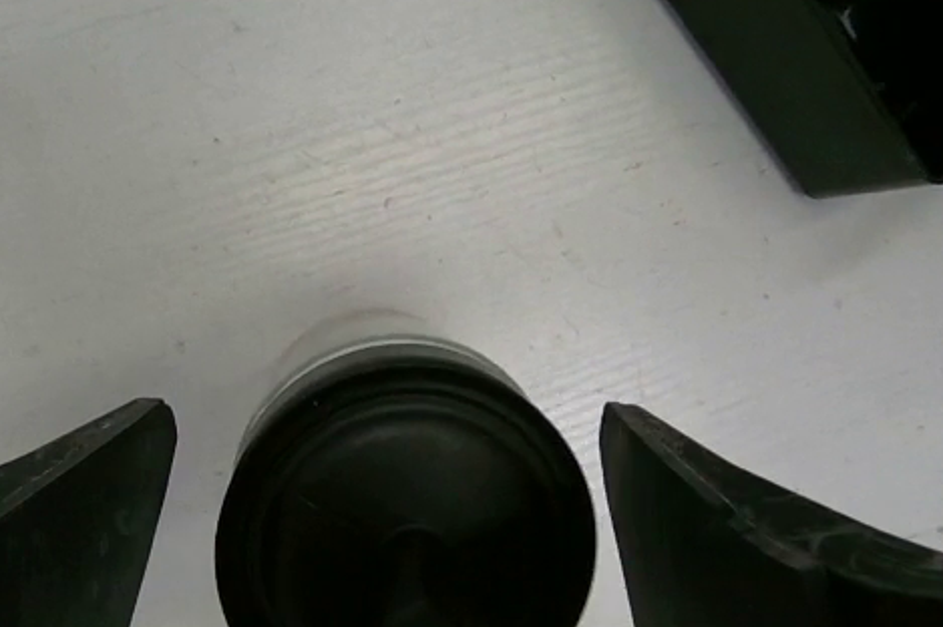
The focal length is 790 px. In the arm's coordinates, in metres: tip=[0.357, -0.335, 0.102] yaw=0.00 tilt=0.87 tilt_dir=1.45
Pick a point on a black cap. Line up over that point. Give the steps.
Black cap: pixel (407, 533)
Spot straight below the gripper: (382, 419)
Gap right in the image ≈ 0.001 m
Gap up in the image ≈ -0.014 m
Image right, in the arm's axes = (cos(yaw), sin(yaw)) = (cos(0.00), sin(0.00)) = (1.000, 0.000)
Image up, in the arm's axes = (-sin(yaw), cos(yaw)) = (0.000, 1.000)
Move = gap right × image right + gap up × image up = 0.001 × (1.000, 0.000) + (-0.014) × (0.000, 1.000) = (0.001, -0.014) m
Goal = tip + move = (0.357, -0.335) + (0.001, -0.014) = (0.358, -0.349) m
Distance to move = √(0.001² + (-0.014)²) = 0.014 m
Lined up to begin with (within 0.02 m)? 0.014 < 0.02, so yes
